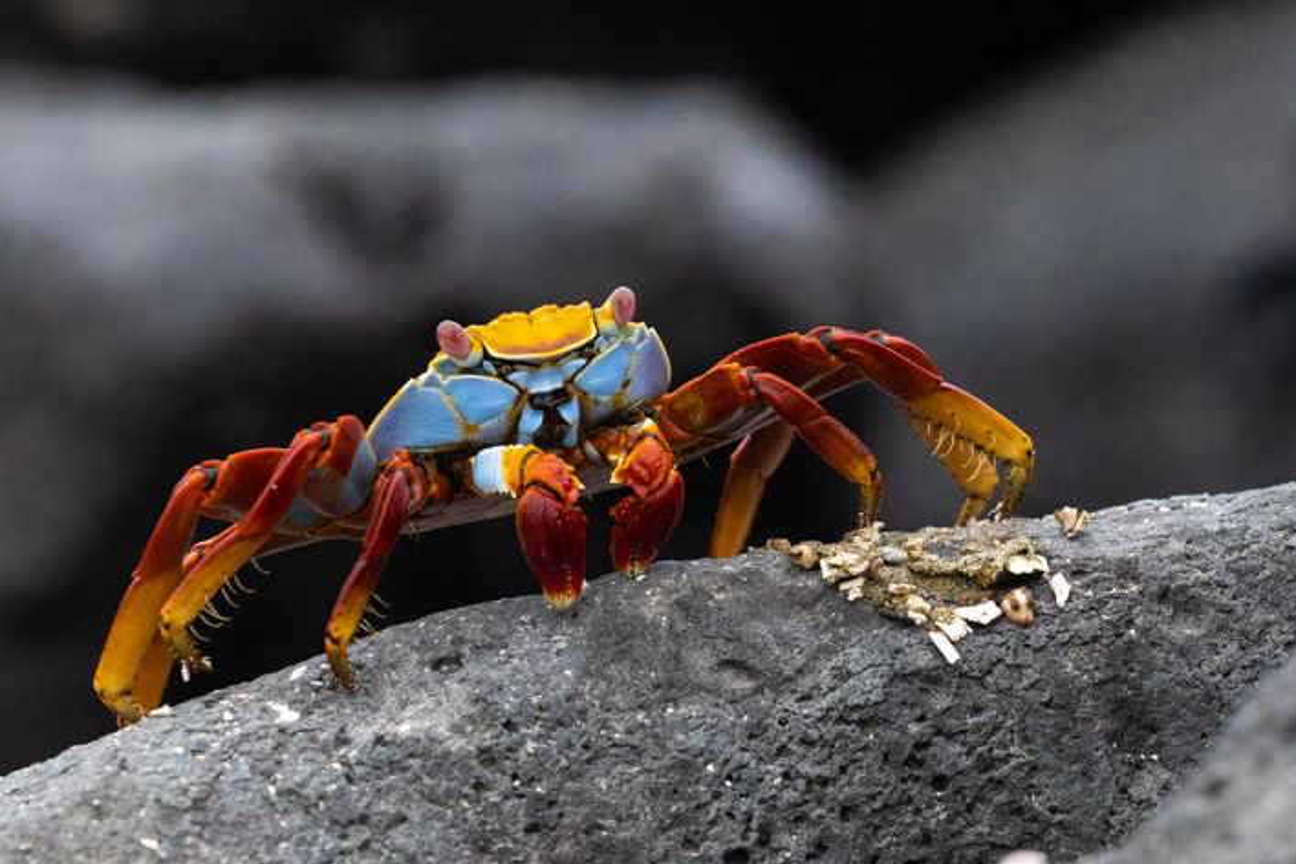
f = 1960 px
How far back from the lens is the point at (x=275, y=771), in cm? Just the number.
36.1
Now find how far the crab at (x=535, y=464) is from the white barnacle cluster at (x=938, y=577). Measure in cm. Just the number.
8.4
Need depth of the white barnacle cluster at (x=938, y=577) from the camera. Measure in cm. Just the number.
39.6
What depth would a depth sensor at the camera report for the crab at (x=535, y=464), in cm? Just the number.
39.1
Distance of the point at (x=319, y=826) from the lens, in cm? Just the number.
35.5
What's the camera's distance to the point at (x=778, y=692), in cm? Just the number.
37.8
